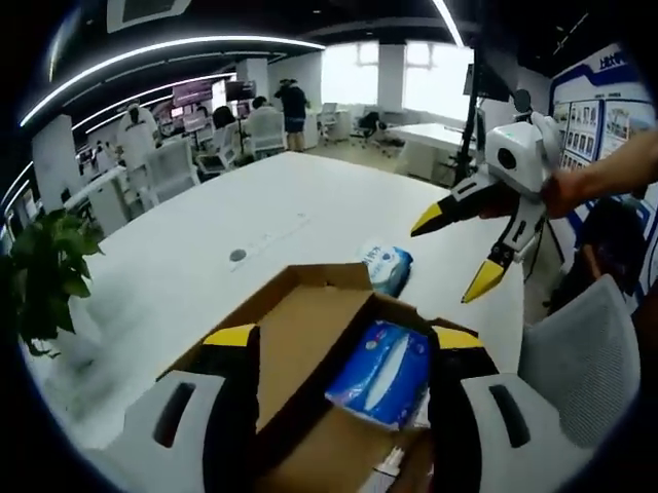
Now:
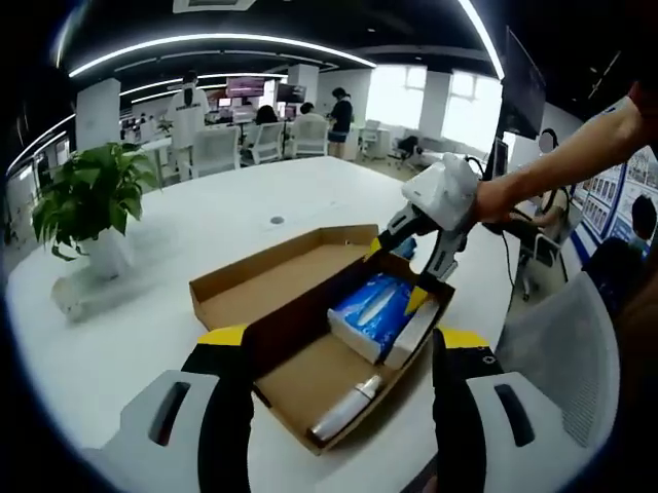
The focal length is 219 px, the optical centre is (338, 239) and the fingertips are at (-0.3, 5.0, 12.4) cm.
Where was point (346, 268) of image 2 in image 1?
[340, 337]
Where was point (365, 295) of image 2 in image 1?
[367, 365]
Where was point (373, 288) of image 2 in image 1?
[376, 352]
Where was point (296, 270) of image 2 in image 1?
[275, 331]
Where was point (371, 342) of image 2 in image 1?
[386, 425]
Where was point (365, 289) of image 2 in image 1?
[365, 354]
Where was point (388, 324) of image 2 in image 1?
[403, 398]
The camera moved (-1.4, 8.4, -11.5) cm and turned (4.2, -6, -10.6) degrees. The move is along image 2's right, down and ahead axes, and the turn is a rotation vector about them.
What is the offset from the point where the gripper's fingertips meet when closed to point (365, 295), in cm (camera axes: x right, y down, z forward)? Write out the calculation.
In image 1: (367, 365)
Lens distortion: too large to triangulate
Depth ~ 32.0 cm
Right of the camera ~ 4.0 cm
Down from the camera ~ 8.4 cm
Offset = (right, down, depth) - fingertips = (4.0, 8.4, 32.0) - (-0.3, 5.0, 12.4) = (4.3, 3.4, 19.6) cm
Would the fingertips close on that exact spot? no
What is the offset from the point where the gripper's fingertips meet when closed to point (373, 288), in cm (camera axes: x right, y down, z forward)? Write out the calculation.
In image 1: (376, 352)
Lens distortion: too large to triangulate
Depth ~ 33.5 cm
Right of the camera ~ 5.5 cm
Down from the camera ~ 7.7 cm
Offset = (right, down, depth) - fingertips = (5.5, 7.7, 33.5) - (-0.3, 5.0, 12.4) = (5.8, 2.7, 21.1) cm
Would the fingertips close on that exact spot? no
